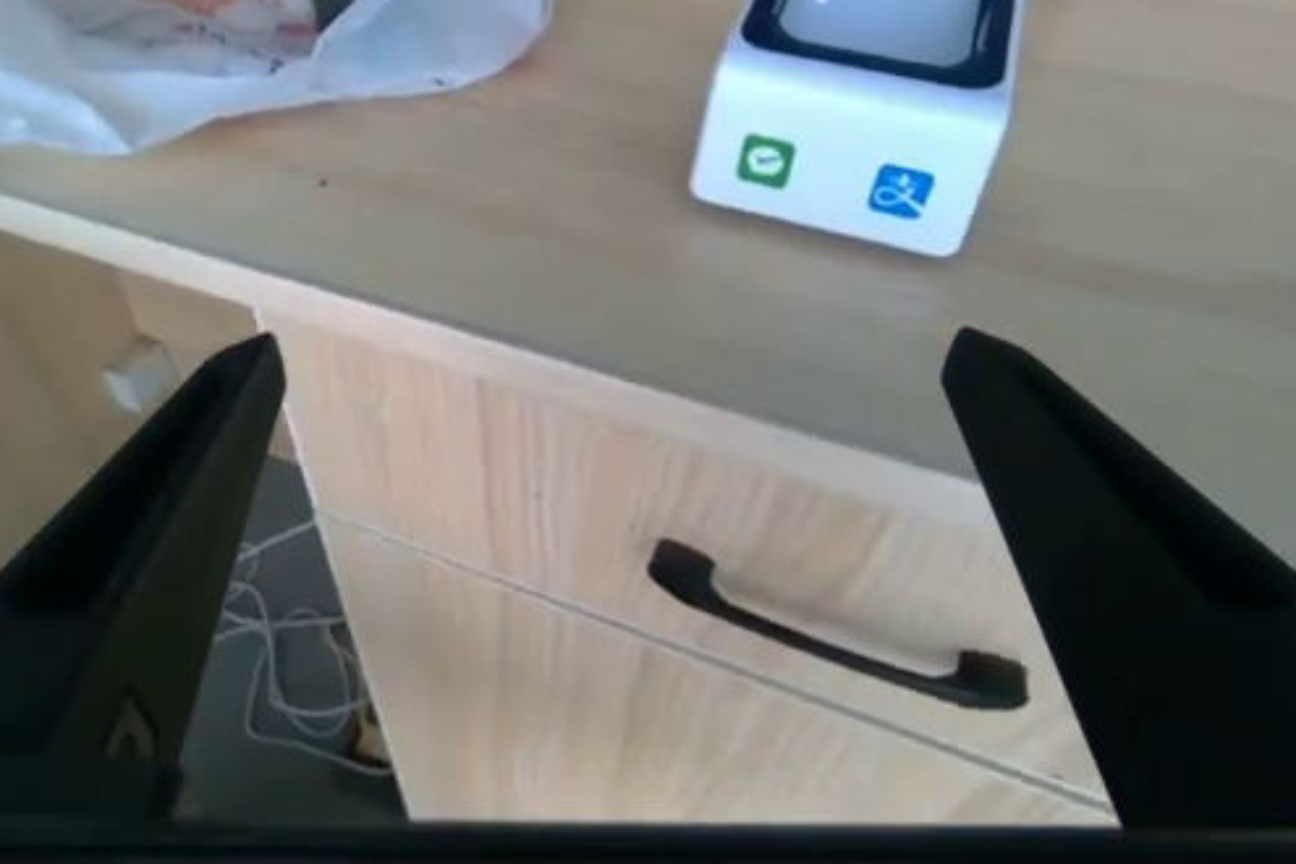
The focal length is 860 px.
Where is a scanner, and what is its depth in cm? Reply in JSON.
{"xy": [862, 85], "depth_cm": 27.4}
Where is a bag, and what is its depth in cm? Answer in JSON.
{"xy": [195, 27], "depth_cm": 38.7}
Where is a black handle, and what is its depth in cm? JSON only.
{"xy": [836, 648], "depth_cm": 30.6}
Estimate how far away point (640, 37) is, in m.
0.396
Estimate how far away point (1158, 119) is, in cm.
37.1
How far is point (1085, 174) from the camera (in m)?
0.343
